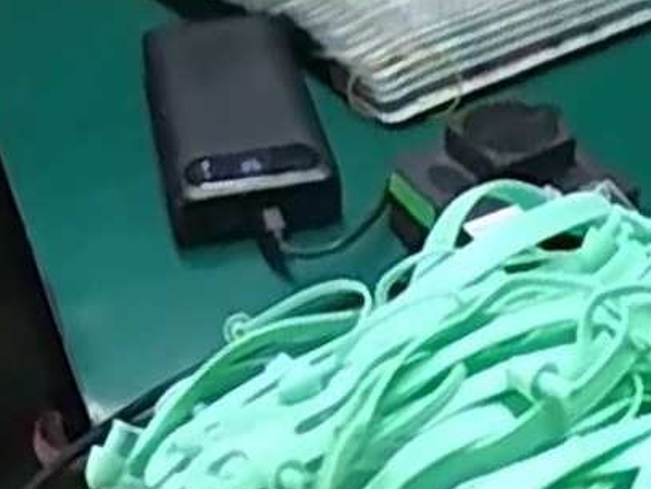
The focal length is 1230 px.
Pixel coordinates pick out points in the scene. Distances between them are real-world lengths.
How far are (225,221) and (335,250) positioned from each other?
0.155 feet

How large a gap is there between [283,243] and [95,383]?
9.5 centimetres

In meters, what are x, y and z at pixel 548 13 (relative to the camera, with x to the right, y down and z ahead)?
(0.108, -0.111, 0.597)

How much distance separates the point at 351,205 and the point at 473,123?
0.06m

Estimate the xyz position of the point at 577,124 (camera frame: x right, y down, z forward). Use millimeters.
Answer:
(123, -59, 606)

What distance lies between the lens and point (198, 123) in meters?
0.53

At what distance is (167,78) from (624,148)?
0.23 metres

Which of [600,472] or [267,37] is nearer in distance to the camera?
[600,472]

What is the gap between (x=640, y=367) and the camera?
347 mm

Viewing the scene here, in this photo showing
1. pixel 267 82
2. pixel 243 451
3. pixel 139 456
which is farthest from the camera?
pixel 267 82

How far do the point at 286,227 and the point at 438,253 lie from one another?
3.66 inches

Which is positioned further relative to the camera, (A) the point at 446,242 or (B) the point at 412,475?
(A) the point at 446,242

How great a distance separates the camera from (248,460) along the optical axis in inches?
14.34

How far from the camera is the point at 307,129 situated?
0.53 metres

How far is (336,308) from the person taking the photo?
44.7 cm

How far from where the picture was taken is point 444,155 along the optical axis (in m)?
0.49

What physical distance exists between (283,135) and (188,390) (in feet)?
0.45

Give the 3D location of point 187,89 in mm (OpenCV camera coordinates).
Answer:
(-62, -70, 548)

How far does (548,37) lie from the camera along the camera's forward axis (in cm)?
59.7

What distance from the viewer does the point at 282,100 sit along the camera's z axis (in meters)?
0.54

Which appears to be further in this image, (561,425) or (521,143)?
(521,143)

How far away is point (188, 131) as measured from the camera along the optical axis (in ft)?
1.74

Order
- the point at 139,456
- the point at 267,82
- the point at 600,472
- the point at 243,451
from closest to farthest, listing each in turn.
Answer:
the point at 600,472 < the point at 243,451 < the point at 139,456 < the point at 267,82
